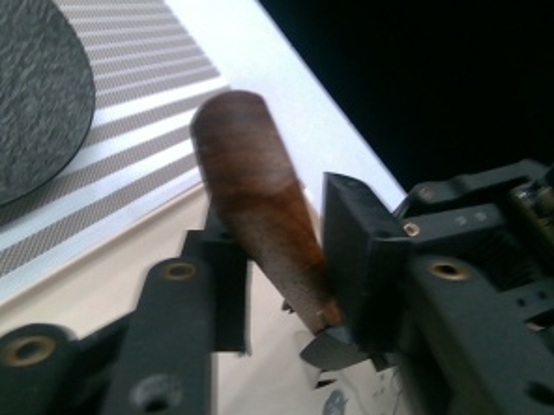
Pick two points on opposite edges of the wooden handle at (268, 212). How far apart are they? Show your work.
Actual span ≈ 1.5 cm
Edge pixels: (228, 227), (303, 200)
Span in pixels = sqrt((303 - 228)^2 + (227 - 200)^2) = 80 px
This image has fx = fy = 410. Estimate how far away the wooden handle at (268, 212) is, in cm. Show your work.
Depth = focal length * actual span / span in pixels = 410 * 1.5 / 80 = 7.7 cm
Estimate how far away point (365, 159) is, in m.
0.494
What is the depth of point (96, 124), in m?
0.274
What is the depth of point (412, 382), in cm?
7.2
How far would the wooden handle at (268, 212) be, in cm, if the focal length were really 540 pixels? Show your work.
Depth = focal length * actual span / span in pixels = 540 * 1.5 / 80 = 10.1 cm
